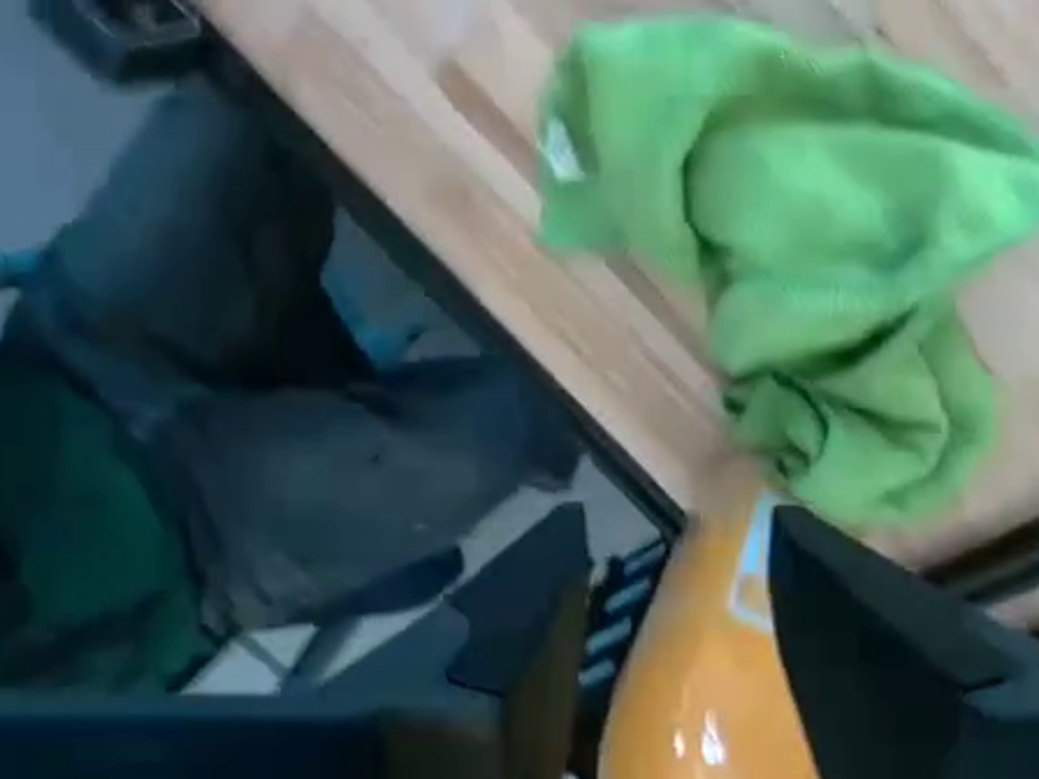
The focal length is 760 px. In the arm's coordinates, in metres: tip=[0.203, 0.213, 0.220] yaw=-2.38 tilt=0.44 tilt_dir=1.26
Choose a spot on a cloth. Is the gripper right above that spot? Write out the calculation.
Cloth: at (838, 256)
Going straight down, the gripper lands at: (867, 198)
Offset right in the picture ≈ -0.006 m
Offset up in the picture ≈ -0.022 m
Picture right, in the arm's axes = (cos(yaw), sin(yaw)) = (cos(-2.38), sin(-2.38)) = (-0.724, -0.690)
Picture up, in the arm's axes = (-sin(yaw), cos(yaw)) = (0.690, -0.724)
Move = offset right × picture right + offset up × picture up = -0.006 × (-0.724, -0.690) + (-0.022) × (0.690, -0.724) = (-0.011, 0.020) m
New position = tip + move = (0.203, 0.213) + (-0.011, 0.020) = (0.192, 0.233) m
Length of the move = √((-0.011)² + 0.020²) = 0.023 m
Lined up (within 0.02 m)? 0.023 ≥ 0.02, so no
